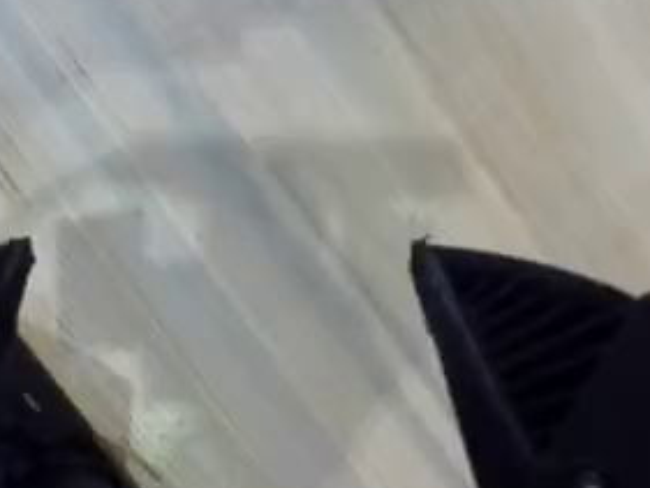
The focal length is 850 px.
1. What's the distance between point [218, 417] and point [1, 186]? Report lengths in mm.
165 mm
2. What depth would a depth sensor at the camera report for point [484, 246]? Report lengths in mm.
454 mm
3. is point [63, 102] closer than 820 mm to the camera
Yep
4. Under 700 mm from the camera, point [1, 186]?
Yep
